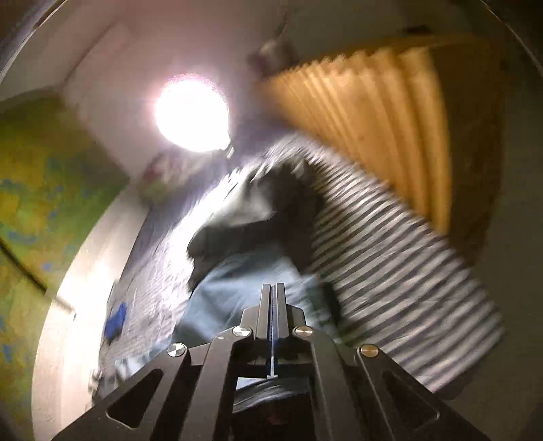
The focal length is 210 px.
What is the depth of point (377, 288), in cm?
26.2
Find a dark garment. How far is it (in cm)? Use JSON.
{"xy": [274, 206], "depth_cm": 39.8}
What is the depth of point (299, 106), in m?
0.55
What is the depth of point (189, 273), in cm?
50.0
